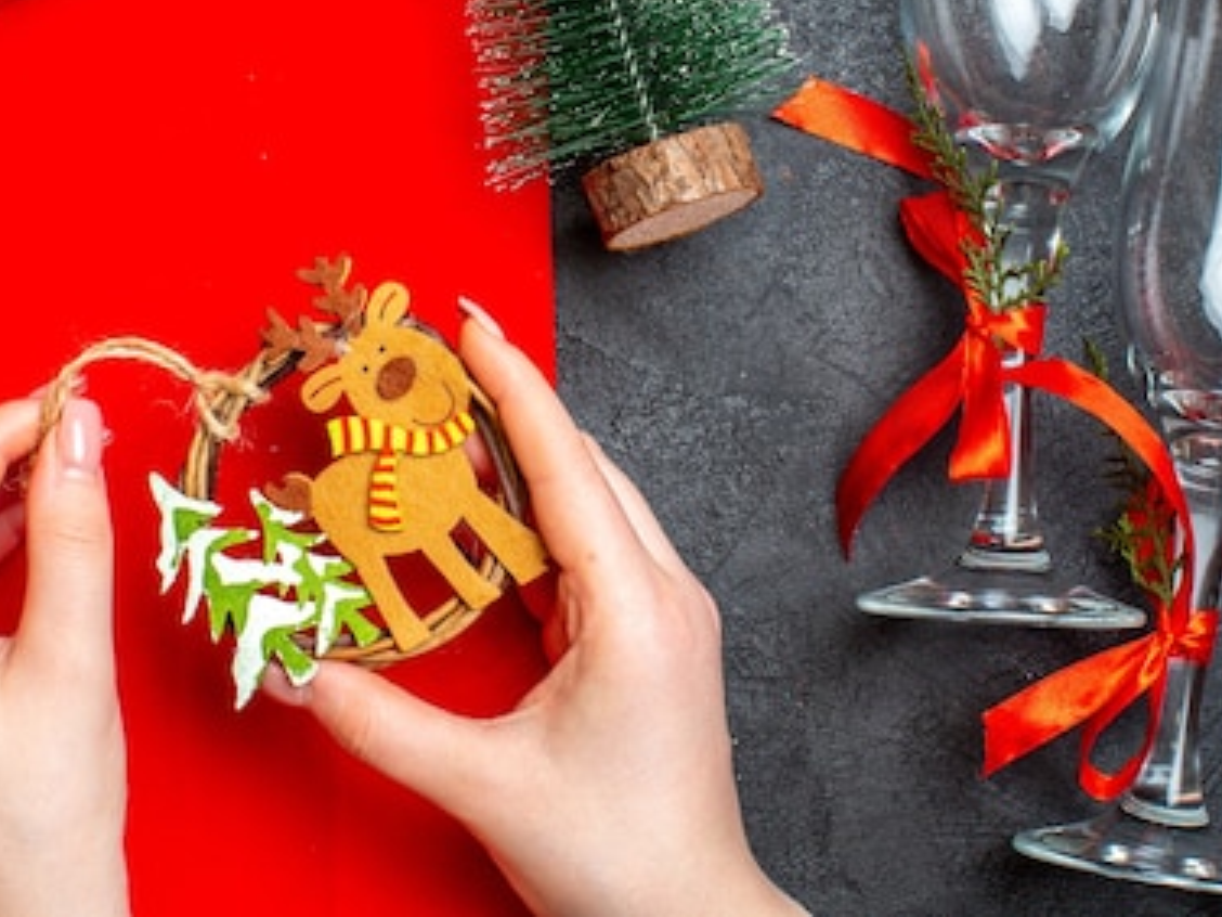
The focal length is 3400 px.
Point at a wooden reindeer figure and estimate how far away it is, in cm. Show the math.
Pixel: (394, 453)
Edges: (323, 261), (476, 609)
Span in pixels = sqrt((476 - 323)^2 + (609 - 261)^2) = 380 px
True span: about 8.4 cm
Depth = focal length * true span / span in pixels = 3400 * 8.4 / 380 = 75.2 cm
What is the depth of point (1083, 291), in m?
0.840
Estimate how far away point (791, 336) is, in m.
0.830
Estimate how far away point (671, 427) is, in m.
0.824
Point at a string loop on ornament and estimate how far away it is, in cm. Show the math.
Pixel: (203, 385)
Edges: (56, 375), (268, 395)
Span in pixels = sqrt((268 - 56)^2 + (395 - 375)^2) = 213 px
True span: about 4.7 cm
Depth = focal length * true span / span in pixels = 3400 * 4.7 / 213 = 75.0 cm
